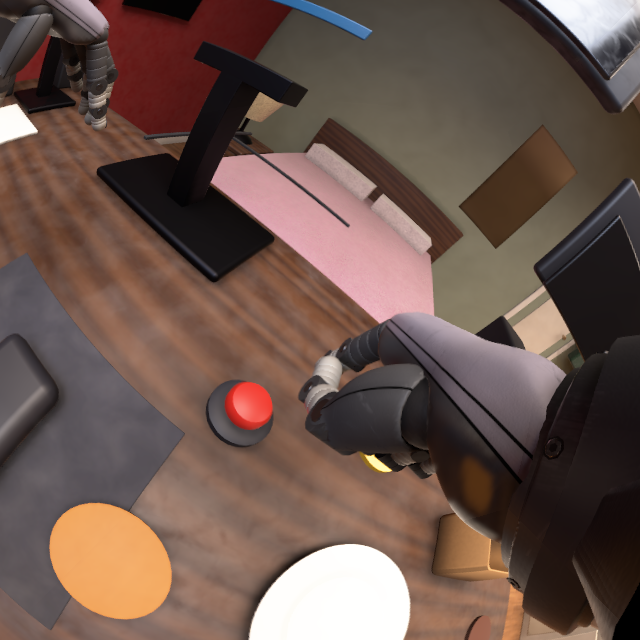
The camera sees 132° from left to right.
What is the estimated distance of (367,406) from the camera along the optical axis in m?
0.080

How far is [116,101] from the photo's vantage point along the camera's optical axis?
3.457 feet

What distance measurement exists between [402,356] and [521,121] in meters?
2.566

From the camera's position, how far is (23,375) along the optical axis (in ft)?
0.404

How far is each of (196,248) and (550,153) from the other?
2622 mm

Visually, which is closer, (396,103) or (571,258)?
(571,258)

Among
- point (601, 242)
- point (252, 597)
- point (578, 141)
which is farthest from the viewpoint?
point (578, 141)

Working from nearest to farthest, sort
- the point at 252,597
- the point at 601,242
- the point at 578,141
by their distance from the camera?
the point at 252,597 < the point at 601,242 < the point at 578,141

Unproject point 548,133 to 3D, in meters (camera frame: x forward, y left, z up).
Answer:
(1.324, -1.835, 1.498)

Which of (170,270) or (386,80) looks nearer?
(170,270)

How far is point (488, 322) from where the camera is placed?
95.25 inches

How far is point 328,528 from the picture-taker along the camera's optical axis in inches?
9.21

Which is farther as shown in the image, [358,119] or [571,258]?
[358,119]

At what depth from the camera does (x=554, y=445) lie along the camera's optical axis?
1.19 inches

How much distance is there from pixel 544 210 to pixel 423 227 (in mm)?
1138

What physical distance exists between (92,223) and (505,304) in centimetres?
288.3

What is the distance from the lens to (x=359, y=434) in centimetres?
8.3

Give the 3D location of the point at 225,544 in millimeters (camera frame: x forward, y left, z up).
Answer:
(174, 81, -192)

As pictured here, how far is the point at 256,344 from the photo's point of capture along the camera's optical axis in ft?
1.073

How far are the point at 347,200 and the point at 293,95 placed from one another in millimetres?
1554

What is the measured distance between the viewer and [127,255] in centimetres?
27.8

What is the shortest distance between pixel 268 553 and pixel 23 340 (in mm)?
286

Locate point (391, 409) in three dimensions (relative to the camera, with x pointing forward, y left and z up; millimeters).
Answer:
(74, -20, -25)
